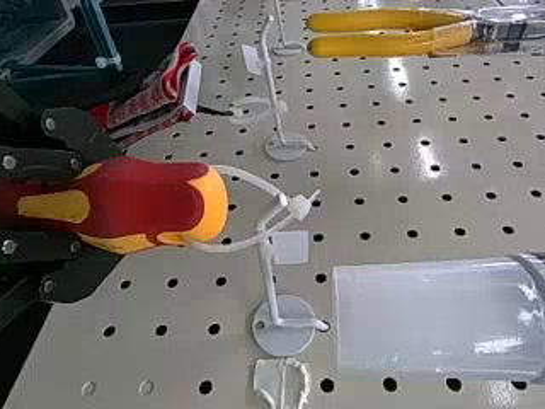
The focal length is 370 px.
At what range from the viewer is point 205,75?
39.0 centimetres

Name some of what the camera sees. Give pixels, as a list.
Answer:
- hook [269, 263]
- clear tube [441, 321]
- screwdriver [152, 200]

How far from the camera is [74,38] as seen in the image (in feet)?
1.423

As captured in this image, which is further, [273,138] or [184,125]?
[184,125]

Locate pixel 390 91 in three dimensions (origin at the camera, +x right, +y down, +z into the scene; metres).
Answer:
(0.109, -0.105, 0.336)

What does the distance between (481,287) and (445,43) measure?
0.166 metres

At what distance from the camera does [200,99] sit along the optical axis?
14.11 inches

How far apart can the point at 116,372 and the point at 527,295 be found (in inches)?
7.23

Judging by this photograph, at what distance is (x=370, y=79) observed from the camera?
0.354 metres

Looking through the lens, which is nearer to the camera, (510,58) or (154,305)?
(154,305)

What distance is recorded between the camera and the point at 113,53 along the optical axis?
311 mm

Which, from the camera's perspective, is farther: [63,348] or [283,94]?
[283,94]

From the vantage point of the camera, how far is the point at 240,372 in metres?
0.182

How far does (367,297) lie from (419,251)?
5.29 inches

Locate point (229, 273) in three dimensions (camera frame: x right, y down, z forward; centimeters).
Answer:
(-2.6, 4.1, 22.2)

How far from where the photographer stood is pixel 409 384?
0.170 metres

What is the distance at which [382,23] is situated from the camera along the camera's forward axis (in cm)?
23.8

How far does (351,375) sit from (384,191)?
0.125 m
